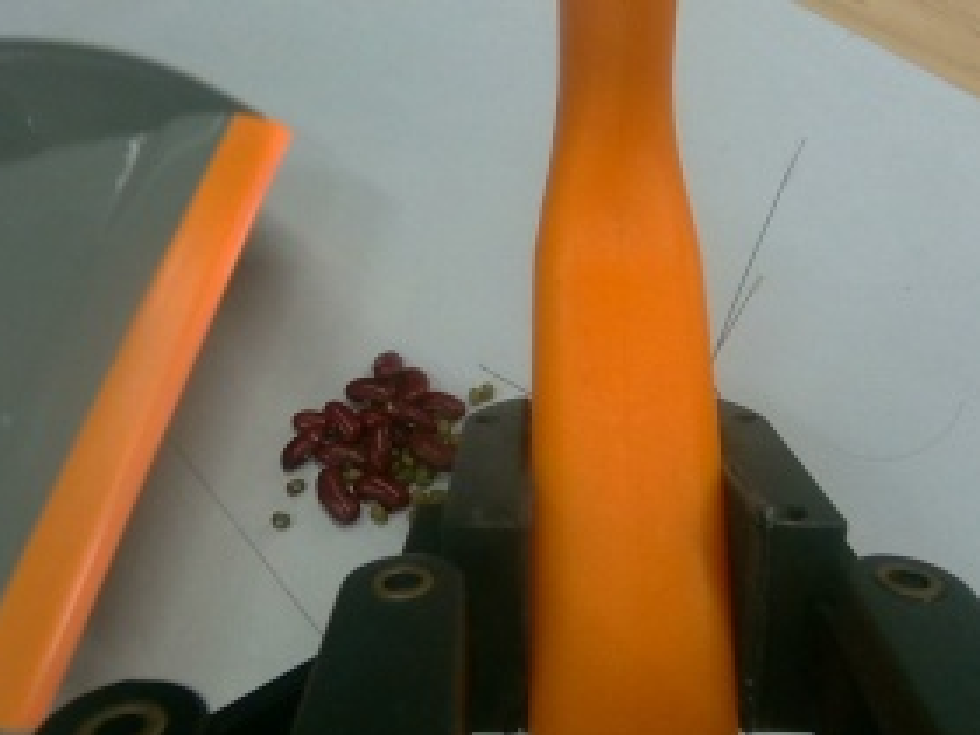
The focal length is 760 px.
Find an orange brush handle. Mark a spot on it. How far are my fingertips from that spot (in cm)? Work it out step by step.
Where the fingertips would meet: at (601, 463), depth: about 11.2 cm
Orange brush handle: at (631, 715), depth: about 7.6 cm
Forward = object depth - fingertip depth = 7.6 - 11.2 = -3.6 cm
Right of the fingertips: about 0.0 cm
Down from the fingertips: about 2.3 cm
Total distance = sqrt(forward^2 + right^2 + down^2) = sqrt((-3.6)^2 + 0.0^2 + 2.3^2) = 4.3 cm
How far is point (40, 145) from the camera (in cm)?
23.9
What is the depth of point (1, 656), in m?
0.152
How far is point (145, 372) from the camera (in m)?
0.180
